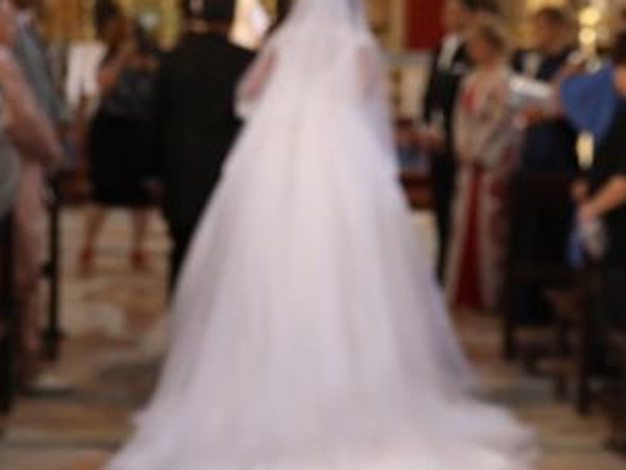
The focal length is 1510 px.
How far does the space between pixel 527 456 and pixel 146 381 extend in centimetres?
228

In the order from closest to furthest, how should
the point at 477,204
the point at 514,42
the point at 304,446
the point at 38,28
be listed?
the point at 304,446
the point at 38,28
the point at 477,204
the point at 514,42

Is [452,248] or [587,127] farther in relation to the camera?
[452,248]

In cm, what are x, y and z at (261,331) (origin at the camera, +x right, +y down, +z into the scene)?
(-23, 43, 676)

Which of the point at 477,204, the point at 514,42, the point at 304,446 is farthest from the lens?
the point at 514,42

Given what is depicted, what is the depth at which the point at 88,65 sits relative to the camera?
12618mm

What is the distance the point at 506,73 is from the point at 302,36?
8.19 ft

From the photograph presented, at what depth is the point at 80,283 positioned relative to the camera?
10.9 m

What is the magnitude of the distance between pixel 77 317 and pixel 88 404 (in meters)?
2.19

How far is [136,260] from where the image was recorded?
11.8 meters

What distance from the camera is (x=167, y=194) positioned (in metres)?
8.10

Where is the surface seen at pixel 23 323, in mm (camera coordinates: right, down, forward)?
(-1541, 474, 7989)

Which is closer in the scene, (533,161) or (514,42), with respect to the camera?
(533,161)

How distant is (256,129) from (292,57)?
41cm

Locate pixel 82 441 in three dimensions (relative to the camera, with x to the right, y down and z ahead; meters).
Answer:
(-1.06, 0.95, 6.92)

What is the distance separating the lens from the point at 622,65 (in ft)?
21.9

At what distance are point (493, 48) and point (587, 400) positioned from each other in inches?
99.7

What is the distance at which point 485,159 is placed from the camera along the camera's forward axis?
30.8 ft

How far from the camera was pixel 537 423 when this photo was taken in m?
7.54

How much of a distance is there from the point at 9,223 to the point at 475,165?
152 inches

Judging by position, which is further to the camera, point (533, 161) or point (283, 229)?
point (533, 161)

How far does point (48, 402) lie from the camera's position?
25.1 feet

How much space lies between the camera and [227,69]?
7.83m
